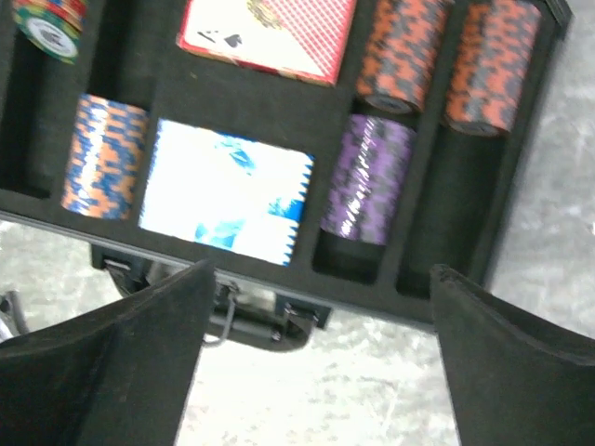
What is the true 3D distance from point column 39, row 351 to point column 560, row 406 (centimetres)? 8.6cm.
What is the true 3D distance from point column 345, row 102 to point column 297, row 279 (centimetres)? 10.7cm.
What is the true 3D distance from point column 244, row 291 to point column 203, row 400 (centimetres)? 10.0cm.
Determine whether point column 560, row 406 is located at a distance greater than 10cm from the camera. Nope.
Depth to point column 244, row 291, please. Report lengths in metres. 0.289m.
